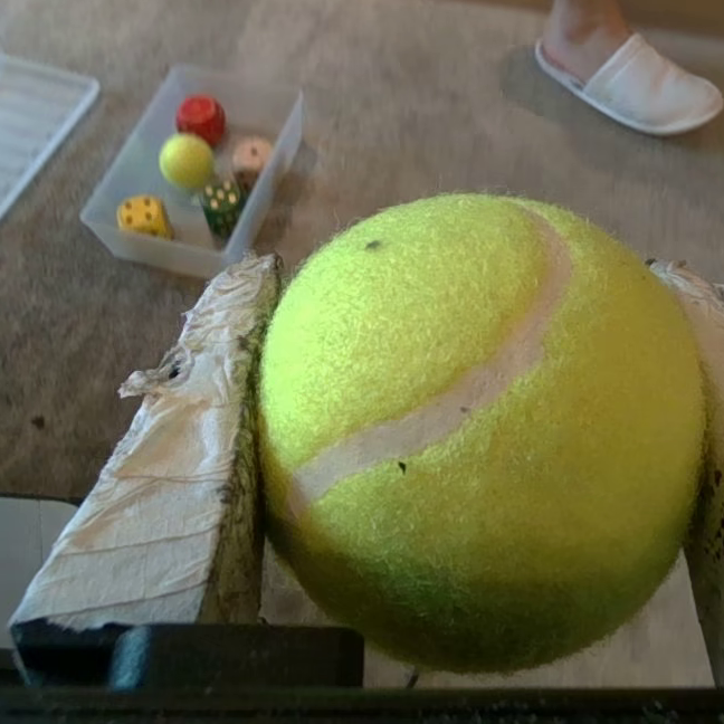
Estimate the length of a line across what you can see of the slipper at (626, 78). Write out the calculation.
True size ≈ 10.7 cm
Endpoints: (604, 113), (650, 44)
Size in the image = √((650 − 604)² + (113 − 44)²) = 83 px
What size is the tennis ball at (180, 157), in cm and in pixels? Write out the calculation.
True size ≈ 6.9 cm
Endpoints: (162, 148), (213, 174)
Size in the image = √((213 − 162)² + (174 − 148)²) = 57 px
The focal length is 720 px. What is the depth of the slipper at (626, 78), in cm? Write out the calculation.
Depth = focal length × true size ÷ size in the image = 720 × 10.7 ÷ 83 = 92.8 cm
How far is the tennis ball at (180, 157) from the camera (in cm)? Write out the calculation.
Depth = focal length × true size ÷ size in the image = 720 × 6.9 ÷ 57 = 87.2 cm
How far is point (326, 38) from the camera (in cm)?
107.6
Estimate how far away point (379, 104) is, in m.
1.007
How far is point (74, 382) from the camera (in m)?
0.788
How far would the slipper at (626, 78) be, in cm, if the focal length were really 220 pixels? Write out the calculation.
Depth = focal length × true size ÷ size in the image = 220 × 10.7 ÷ 83 = 28.4 cm
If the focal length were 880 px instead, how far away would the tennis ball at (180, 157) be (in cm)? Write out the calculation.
Depth = focal length × true size ÷ size in the image = 880 × 6.9 ÷ 57 = 106.5 cm
